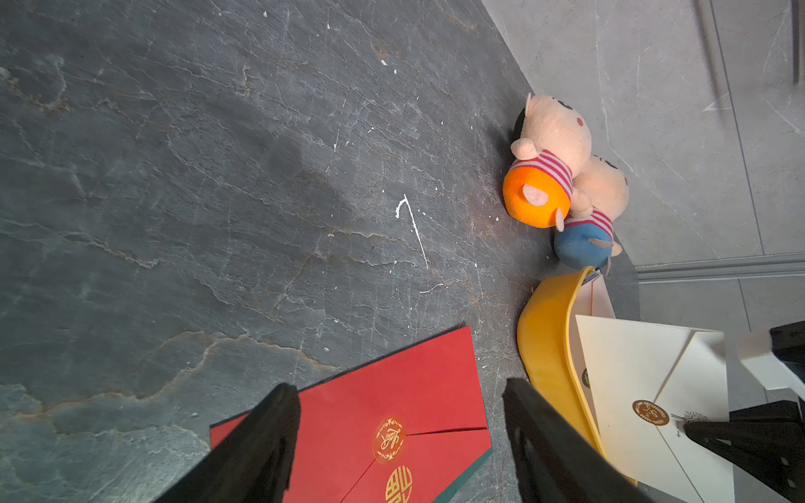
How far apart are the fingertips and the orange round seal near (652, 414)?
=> 35.5 cm
